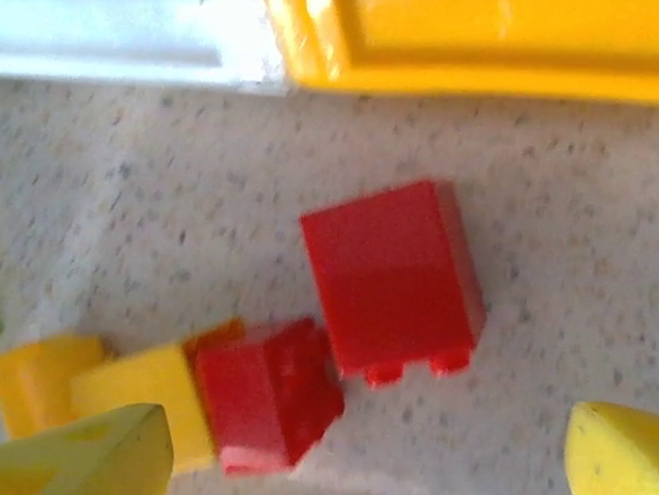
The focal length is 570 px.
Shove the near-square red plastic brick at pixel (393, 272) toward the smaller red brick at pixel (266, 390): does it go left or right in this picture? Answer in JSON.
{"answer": "left"}
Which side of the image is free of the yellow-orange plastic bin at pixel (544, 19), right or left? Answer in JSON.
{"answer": "left"}
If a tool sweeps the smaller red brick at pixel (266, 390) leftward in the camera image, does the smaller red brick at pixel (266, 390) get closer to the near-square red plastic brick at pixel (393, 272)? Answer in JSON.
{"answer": "no"}
